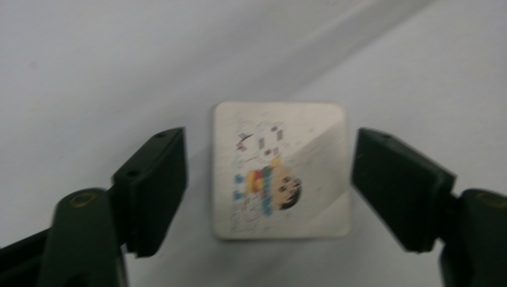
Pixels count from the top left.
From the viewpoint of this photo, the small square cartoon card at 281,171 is 11.1 centimeters away.
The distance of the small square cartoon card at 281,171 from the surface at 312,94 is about 3.9 centimeters.
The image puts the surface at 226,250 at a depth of 10.9 centimeters.
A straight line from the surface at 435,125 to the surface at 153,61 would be 13.5 centimeters long.
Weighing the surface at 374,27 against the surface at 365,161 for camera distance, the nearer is the surface at 365,161.
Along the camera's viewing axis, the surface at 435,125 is 12.1 centimeters out.
